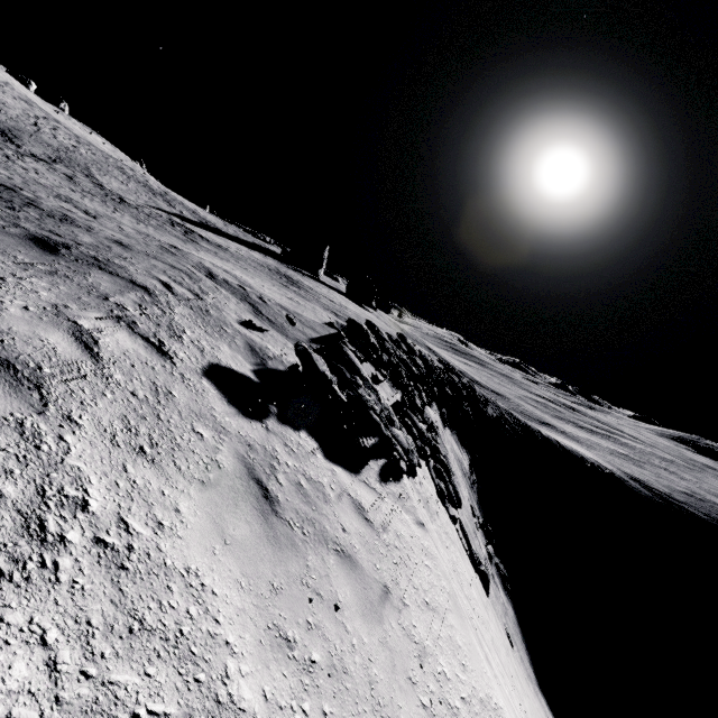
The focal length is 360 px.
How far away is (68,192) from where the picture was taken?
17.7 m

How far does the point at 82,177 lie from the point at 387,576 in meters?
35.2

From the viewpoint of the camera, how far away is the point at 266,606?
10.4 feet

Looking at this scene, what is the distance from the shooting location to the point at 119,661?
195 cm

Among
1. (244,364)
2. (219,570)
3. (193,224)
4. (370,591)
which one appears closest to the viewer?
(219,570)

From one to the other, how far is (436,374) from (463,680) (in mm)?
25037

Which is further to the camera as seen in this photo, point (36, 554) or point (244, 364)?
point (244, 364)

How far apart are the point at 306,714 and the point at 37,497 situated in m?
2.46

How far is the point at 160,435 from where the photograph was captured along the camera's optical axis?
12.2 ft

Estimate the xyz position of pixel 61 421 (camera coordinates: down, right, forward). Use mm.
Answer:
(485, -2322, 2799)

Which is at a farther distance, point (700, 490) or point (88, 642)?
point (700, 490)

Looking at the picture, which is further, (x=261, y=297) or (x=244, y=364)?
(x=261, y=297)

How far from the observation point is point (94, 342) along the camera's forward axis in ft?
12.9

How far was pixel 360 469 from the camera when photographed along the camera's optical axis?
7117mm

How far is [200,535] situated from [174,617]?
78cm

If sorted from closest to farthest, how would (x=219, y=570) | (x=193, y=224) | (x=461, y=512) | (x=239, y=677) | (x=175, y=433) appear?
1. (x=239, y=677)
2. (x=219, y=570)
3. (x=175, y=433)
4. (x=461, y=512)
5. (x=193, y=224)

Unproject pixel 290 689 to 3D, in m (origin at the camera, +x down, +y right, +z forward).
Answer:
(2.52, -0.53, 2.74)

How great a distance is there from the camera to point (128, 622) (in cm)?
213

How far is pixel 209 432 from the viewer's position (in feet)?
14.2

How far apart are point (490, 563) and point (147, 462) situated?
2162 centimetres

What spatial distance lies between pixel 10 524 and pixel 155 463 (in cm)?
133

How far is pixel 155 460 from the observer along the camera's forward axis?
3.36 meters

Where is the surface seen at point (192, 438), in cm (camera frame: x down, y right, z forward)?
(89, -187, 403)
